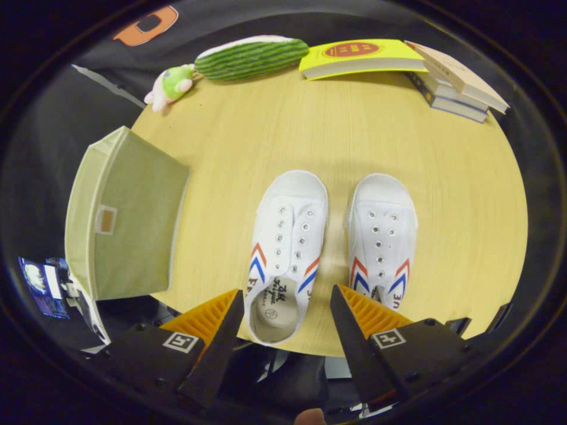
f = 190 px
(1) Work out how far the round wooden table at (359, 141) is from the camera's viewpoint. Answer in cm. No need to be exact.
Solution: 27
(2) The pale green fabric storage box at (126, 227) is less than 10 cm from camera, true?
Solution: No
(3) Is pixel (381, 249) nearer to the camera than pixel (424, 200), or the other way round?
Solution: pixel (381, 249)
(4) What's the camera depth reading for pixel (209, 346)? Answer in cm. No need to be exact.
Solution: 7
(5) How much extra depth does pixel (160, 146) have over pixel (387, 124)? Answer in cm. No need to be exact.
Solution: 12
(6) Which has the lower depth value, pixel (289, 239) or pixel (396, 176)?
Solution: pixel (289, 239)
